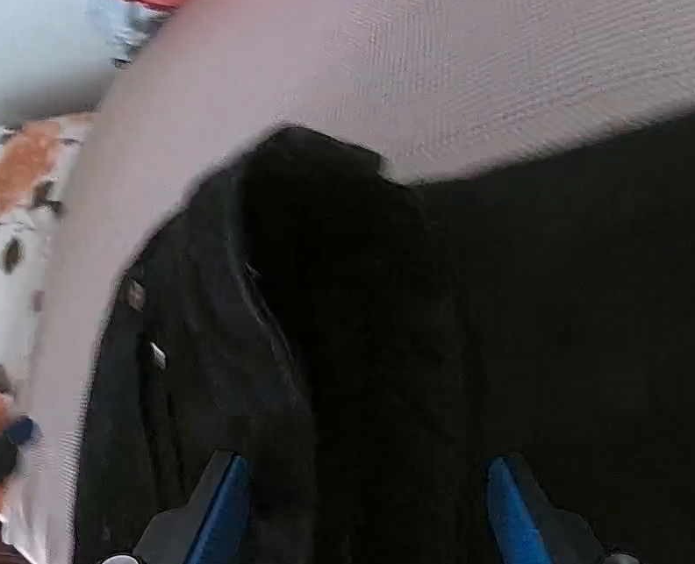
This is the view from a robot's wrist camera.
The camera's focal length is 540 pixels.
How far is it from the spot at pixel (548,69) over to the spot at pixel (389,539)? (Unit: inches) A rough figure will do. Answer in JSON.
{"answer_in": 6}
How far is it from the spot at pixel (536,115) over to the spot at pixel (599,224)? (Unit: inches) A rough figure will do. Answer in JSON.
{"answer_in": 2}
How far is it from the spot at pixel (103,170) over to the spot at pixel (161,132)? (Unit: inches) A rough figure will do. Answer in JSON.
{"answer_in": 7}
Depth estimate for the spot at pixel (151,36), please. (Unit: inches) A rough figure will do. Answer in JSON.
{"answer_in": 23}
Relative to the camera, is the spot at pixel (389,539) farther off than the spot at pixel (548,69)? Answer in JSON.
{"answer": false}
Are the camera and the spot at pixel (536,115) separated by more than 10 inches? Answer in JSON.
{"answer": false}
What's the camera's distance to the spot at pixel (599,224)? (Unit: inches) A rough figure will do. Answer in JSON.
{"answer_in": 5}
